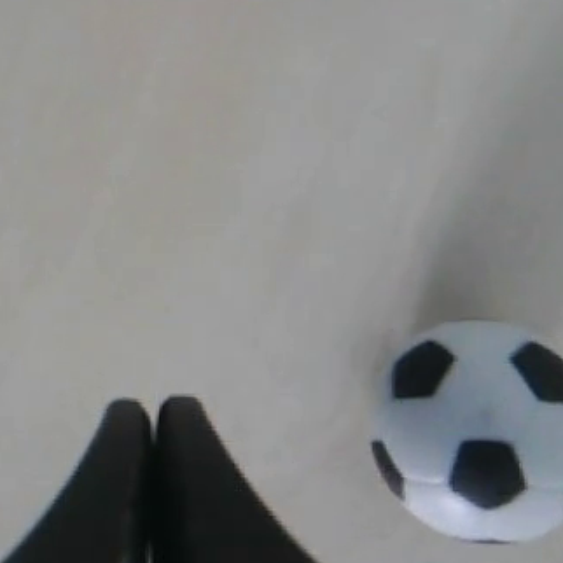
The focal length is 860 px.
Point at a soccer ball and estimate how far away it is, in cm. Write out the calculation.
Position in the image: (488, 430)
Edges: (464, 541), (514, 328)
Size in the image = √((514 − 464)² + (541 − 328)²) = 219 px
Physical size ≈ 3.2 cm
Depth = focal length × physical size ÷ size in the image = 860 × 3.2 ÷ 219 = 12.6 cm
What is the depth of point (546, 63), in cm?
14.2
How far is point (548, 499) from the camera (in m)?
0.122
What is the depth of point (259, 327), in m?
0.154
